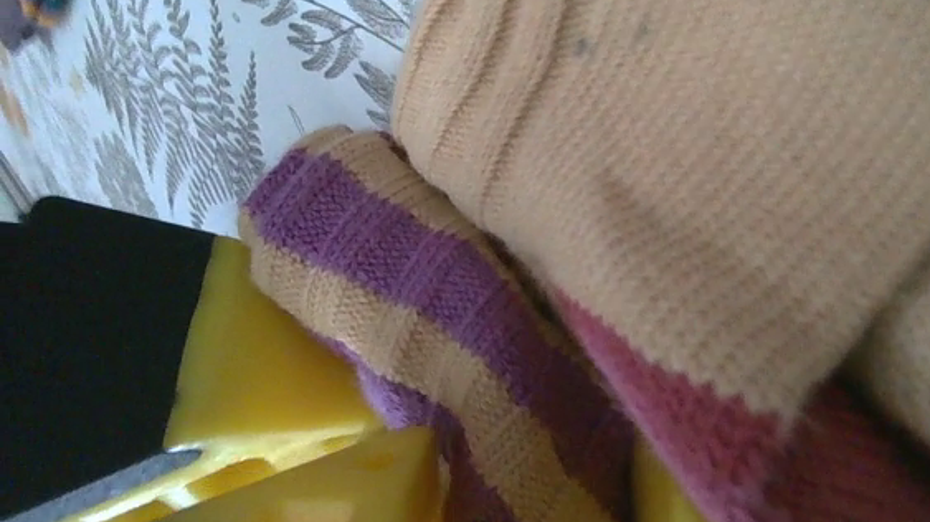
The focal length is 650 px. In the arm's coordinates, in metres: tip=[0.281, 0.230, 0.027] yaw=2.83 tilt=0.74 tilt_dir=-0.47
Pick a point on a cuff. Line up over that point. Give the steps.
Cuff: at (413, 293)
Spot straight below the gripper: (541, 455)
Offset right in the image ≈ -0.019 m
Offset up in the image ≈ 0.022 m
Image right, in the arm's axes = (cos(yaw), sin(yaw)) = (cos(2.83), sin(2.83)) = (-0.952, 0.307)
Image up, in the arm's axes = (-sin(yaw), cos(yaw)) = (-0.307, -0.952)
Move = offset right × image right + offset up × image up = -0.019 × (-0.952, 0.307) + 0.022 × (-0.307, -0.952) = (0.011, -0.027) m
Goal = tip + move = (0.281, 0.230) + (0.011, -0.027) = (0.292, 0.203) m
Distance to move = √(0.011² + (-0.027)²) = 0.029 m
Lined up before moving (within 0.02 m)? 0.029 ≥ 0.02, so no
